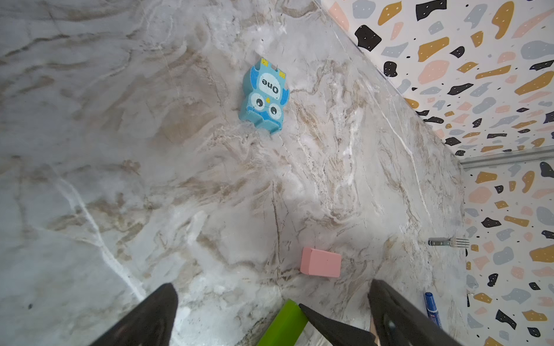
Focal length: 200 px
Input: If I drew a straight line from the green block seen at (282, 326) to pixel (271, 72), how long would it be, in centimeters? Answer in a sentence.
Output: The 3D distance between the green block seen at (282, 326) and pixel (271, 72) comes to 26.3 cm.
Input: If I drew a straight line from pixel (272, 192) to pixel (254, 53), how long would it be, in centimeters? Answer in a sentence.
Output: The 3D distance between pixel (272, 192) and pixel (254, 53) comes to 16.0 cm.
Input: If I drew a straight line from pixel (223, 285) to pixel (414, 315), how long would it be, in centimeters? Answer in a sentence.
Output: The 3D distance between pixel (223, 285) and pixel (414, 315) comes to 17.0 cm.
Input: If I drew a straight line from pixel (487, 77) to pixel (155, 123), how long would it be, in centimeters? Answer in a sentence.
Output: The 3D distance between pixel (487, 77) and pixel (155, 123) comes to 64.4 cm.
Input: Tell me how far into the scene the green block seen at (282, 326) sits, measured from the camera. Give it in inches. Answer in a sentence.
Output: The green block seen at (282, 326) sits 8.1 in from the camera.
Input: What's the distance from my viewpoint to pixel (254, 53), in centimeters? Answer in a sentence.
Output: The camera is separated from pixel (254, 53) by 24.6 cm.
